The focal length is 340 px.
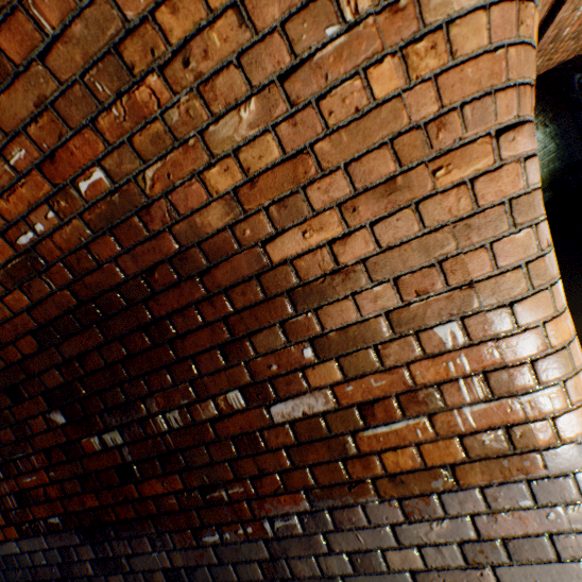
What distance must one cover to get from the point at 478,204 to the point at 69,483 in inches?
87.1

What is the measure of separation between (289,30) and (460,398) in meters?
1.15

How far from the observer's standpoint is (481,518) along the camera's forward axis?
1124 millimetres

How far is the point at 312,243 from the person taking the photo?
42.7 inches

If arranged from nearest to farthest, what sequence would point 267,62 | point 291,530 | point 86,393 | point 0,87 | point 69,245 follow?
point 267,62
point 0,87
point 69,245
point 291,530
point 86,393

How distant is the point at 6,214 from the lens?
47.6 inches

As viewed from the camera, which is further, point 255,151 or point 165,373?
point 165,373

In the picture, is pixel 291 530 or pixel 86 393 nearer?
pixel 291 530

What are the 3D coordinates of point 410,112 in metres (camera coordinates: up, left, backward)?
(0.47, -0.31, -0.90)

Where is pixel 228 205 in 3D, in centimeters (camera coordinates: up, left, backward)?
(27, 20, -109)

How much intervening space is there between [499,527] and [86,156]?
1.79 m

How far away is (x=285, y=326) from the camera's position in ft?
3.92

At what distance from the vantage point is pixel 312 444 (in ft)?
4.15

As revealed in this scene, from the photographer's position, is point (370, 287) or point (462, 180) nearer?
point (462, 180)

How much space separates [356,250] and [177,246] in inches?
24.1

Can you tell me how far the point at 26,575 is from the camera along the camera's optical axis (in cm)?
199

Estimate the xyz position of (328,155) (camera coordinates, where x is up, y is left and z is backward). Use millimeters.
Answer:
(386, -107, -979)

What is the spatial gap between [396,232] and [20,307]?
155cm

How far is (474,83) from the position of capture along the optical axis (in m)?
0.88

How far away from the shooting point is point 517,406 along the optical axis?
40.8 inches

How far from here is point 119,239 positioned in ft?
3.97

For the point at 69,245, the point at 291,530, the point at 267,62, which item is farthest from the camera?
the point at 291,530

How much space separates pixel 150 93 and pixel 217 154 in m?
0.24
